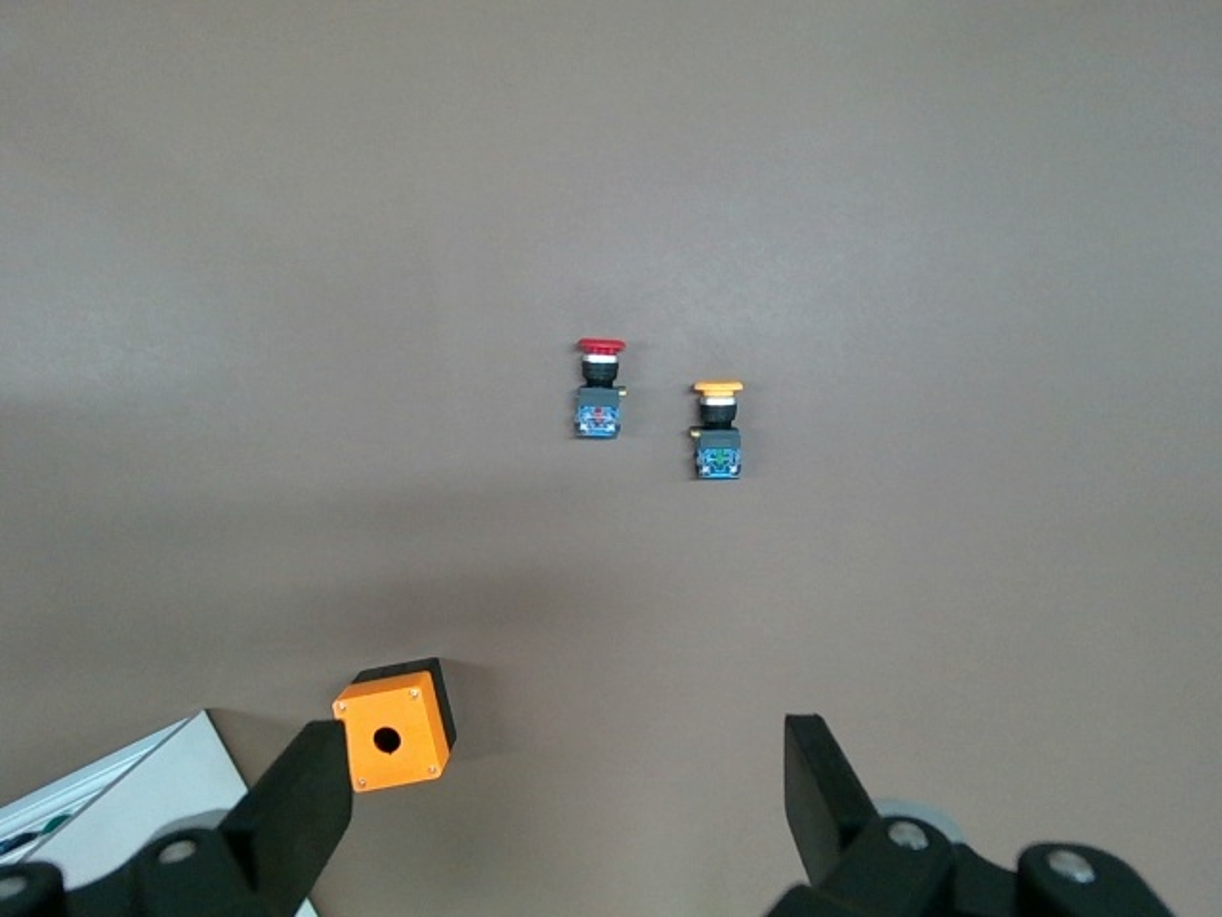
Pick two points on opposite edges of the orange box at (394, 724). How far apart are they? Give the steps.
Actual span ≈ 9.6 cm
Edges: (383, 667), (406, 783)
Span in the image = √((406 - 383)² + (783 - 667)²) = 118 px
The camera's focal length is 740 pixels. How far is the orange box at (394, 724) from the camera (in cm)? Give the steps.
Depth = focal length × actual span / span in the image = 740 × 9.6 / 118 = 60.2 cm
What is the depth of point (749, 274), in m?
0.597
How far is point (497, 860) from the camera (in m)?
0.662
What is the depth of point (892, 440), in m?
0.614
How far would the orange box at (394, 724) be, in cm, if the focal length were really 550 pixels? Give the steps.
Depth = focal length × actual span / span in the image = 550 × 9.6 / 118 = 44.7 cm
